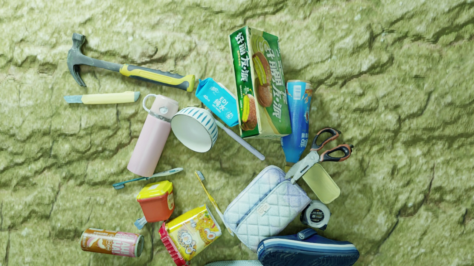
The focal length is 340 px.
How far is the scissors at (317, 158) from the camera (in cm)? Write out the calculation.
Edges: (335, 130), (293, 184)
True span across the line of sight: about 15.4 cm
Span in the image = sqrt((335 - 293)^2 + (184 - 130)^2) = 68 px
Depth = focal length * true span / span in the image = 340 * 15.4 / 68 = 77.0 cm
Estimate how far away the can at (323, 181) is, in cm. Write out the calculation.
Edges: (309, 168), (334, 199)
True span across the line of sight: about 9.4 cm
Span in the image = sqrt((334 - 309)^2 + (199 - 168)^2) = 40 px
Depth = focal length * true span / span in the image = 340 * 9.4 / 40 = 79.9 cm
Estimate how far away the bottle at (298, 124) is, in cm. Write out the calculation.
Edges: (295, 79), (286, 171)
True span across the line of sight: about 21.9 cm
Span in the image = sqrt((295 - 286)^2 + (171 - 79)^2) = 92 px
Depth = focal length * true span / span in the image = 340 * 21.9 / 92 = 80.9 cm
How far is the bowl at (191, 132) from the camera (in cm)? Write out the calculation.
Edges: (171, 129), (217, 129)
True span across the line of sight: about 11.1 cm
Span in the image = 217 - 171 = 46 px
Depth = focal length * true span / span in the image = 340 * 11.1 / 46 = 82.0 cm
